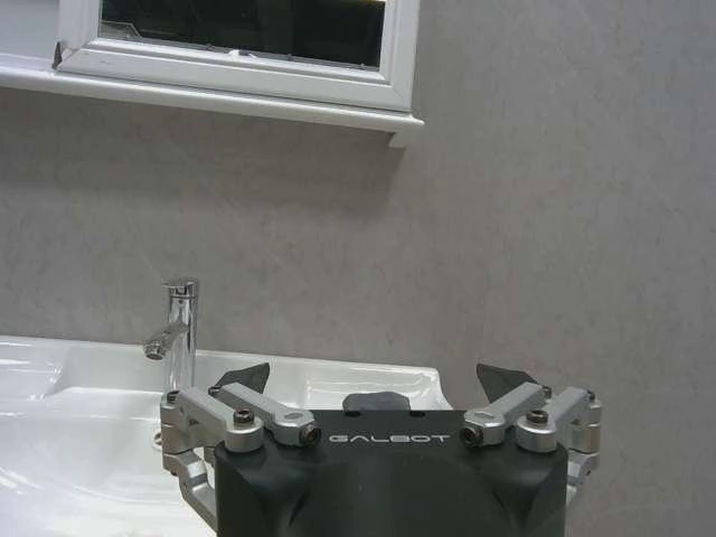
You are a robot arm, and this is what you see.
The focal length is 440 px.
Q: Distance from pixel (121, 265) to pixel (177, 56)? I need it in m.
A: Approximately 0.336 metres
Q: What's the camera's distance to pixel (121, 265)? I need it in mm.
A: Approximately 706 millimetres
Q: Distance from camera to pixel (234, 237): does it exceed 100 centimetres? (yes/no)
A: No
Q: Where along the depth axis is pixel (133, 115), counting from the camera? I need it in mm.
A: Approximately 696 millimetres
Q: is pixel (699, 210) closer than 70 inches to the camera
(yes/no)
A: Yes
